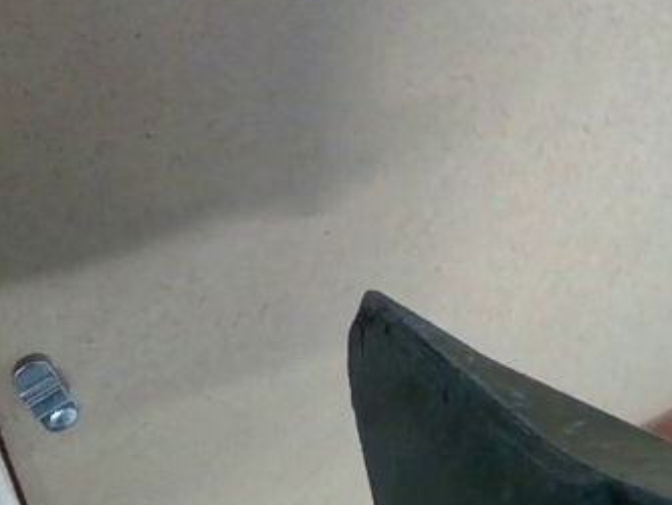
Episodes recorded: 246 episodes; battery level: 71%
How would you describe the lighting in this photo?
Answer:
The lighting is soft and uneven, with a broad shadow across the upper left of the pale surface.
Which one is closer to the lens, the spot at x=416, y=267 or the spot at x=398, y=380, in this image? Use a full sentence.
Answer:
Comparing how far the spot at x=416, y=267 and the spot at x=398, y=380 are from the camera, the nearer is the spot at x=398, y=380.
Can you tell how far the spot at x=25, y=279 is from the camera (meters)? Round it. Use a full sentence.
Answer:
Along the camera's viewing axis, the spot at x=25, y=279 is 0.15m out.
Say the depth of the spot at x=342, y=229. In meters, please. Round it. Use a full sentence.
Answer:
The estimated depth of the spot at x=342, y=229 from the camera is 0.19m.
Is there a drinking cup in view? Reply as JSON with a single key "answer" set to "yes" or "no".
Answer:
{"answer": "no"}
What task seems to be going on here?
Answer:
Unclear, perhaps reaching toward a small object
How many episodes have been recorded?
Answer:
246 episodes have been recorded.
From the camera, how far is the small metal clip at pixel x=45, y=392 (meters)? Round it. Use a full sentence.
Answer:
The z-distance from the camera to the small metal clip at pixel x=45, y=392 is 0.17m.
